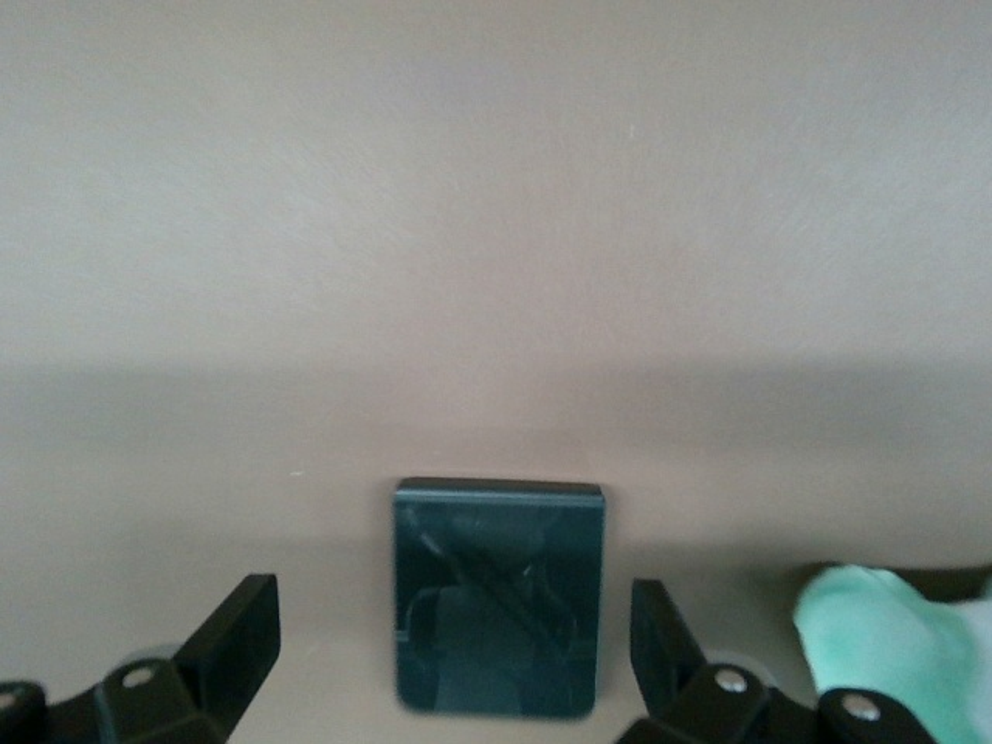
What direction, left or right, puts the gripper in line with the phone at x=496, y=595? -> right
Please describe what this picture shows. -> A dark, glossy, roughly square object with rounded lower corners lies on a plain beige surface between two black gripper fingers, with a soft mint-green and white item partly visible at the lower right.
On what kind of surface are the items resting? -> A plain, light beige surface
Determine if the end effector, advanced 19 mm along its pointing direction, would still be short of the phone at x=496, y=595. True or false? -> true
